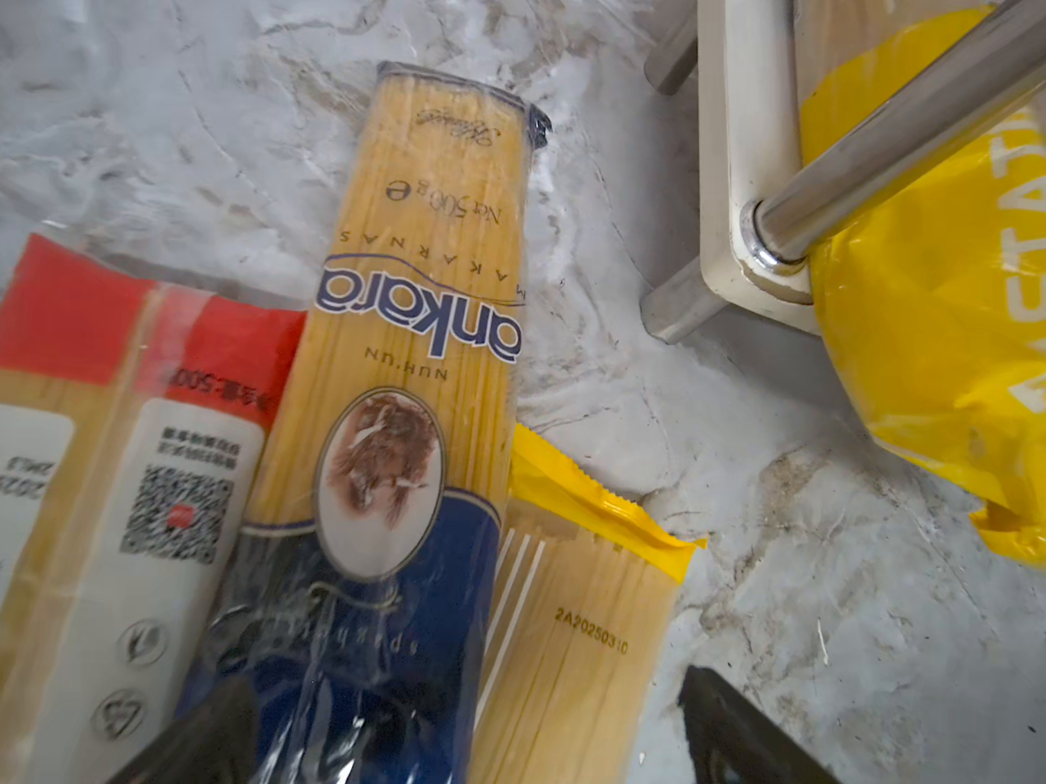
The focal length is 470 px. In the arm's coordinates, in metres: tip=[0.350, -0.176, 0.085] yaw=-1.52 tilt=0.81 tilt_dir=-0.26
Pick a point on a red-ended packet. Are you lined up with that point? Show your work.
Red-ended packet: at (3, 685)
Spot straight below the gripper: (421, 673)
Offset right in the picture ≈ -0.098 m
Offset up in the picture ≈ 0.001 m
Picture right, in the arm's axes = (cos(yaw), sin(yaw)) = (cos(-1.52), sin(-1.52)) = (0.051, -0.999)
Picture up, in the arm's axes = (-sin(yaw), cos(yaw)) = (0.999, 0.051)
Move = offset right × picture right + offset up × picture up = -0.098 × (0.051, -0.999) + 0.001 × (0.999, 0.051) = (-0.004, 0.098) m
Goal = tip + move = (0.350, -0.176) + (-0.004, 0.098) = (0.346, -0.078) m
Distance to move = √((-0.004)² + 0.098²) = 0.098 m
Lined up (within 0.02 m)? 0.098 ≥ 0.02, so no
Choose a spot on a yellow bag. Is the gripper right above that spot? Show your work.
Yellow bag: at (972, 298)
Spot straight below the gripper: (421, 673)
Offset right in the picture ≈ 0.140 m
Offset up in the picture ≈ 0.095 m
Picture right, in the arm's axes = (cos(yaw), sin(yaw)) = (cos(-1.52), sin(-1.52)) = (0.051, -0.999)
Picture up, in the arm's axes = (-sin(yaw), cos(yaw)) = (0.999, 0.051)
Move = offset right × picture right + offset up × picture up = 0.140 × (0.051, -0.999) + 0.095 × (0.999, 0.051) = (0.102, -0.135) m
Goal = tip + move = (0.350, -0.176) + (0.102, -0.135) = (0.452, -0.311) m
Distance to move = √(0.102² + (-0.135)²) = 0.169 m
Lined up (within 0.02 m)? 0.169 ≥ 0.02, so no
